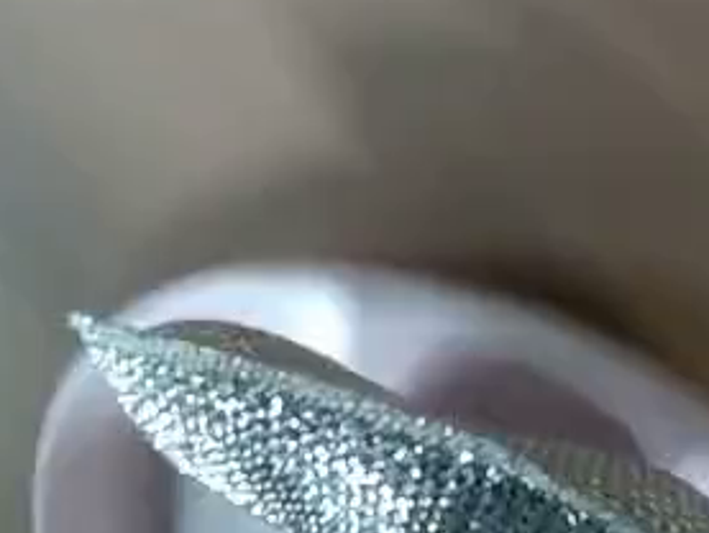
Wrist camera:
less depth (the silver sponge at <433, 503> vs pixel <154, 196>) ... silver sponge at <433, 503>
depth of pixel <188, 193> (cm) ... 18.2
depth reading for pixel <456, 142> (cm) ... 14.4
pixel <37, 278> distance from lens (cm) ... 21.8
